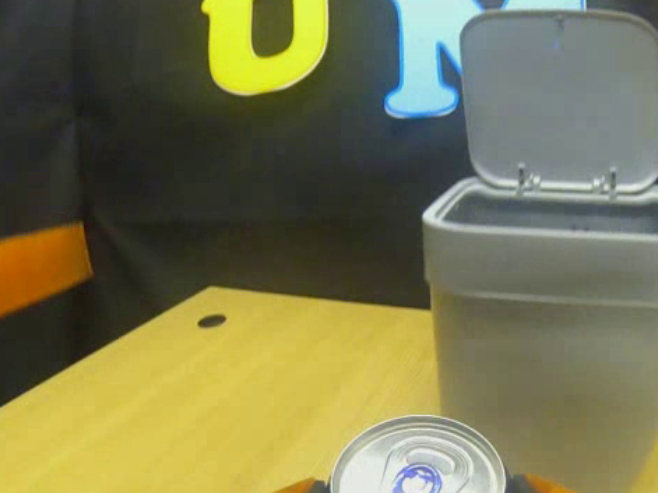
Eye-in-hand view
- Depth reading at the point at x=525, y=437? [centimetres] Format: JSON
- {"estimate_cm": 27.3}
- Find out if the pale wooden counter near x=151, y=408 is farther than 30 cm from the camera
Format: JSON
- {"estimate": true}
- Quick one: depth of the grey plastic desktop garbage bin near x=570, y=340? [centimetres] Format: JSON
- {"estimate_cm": 23.0}
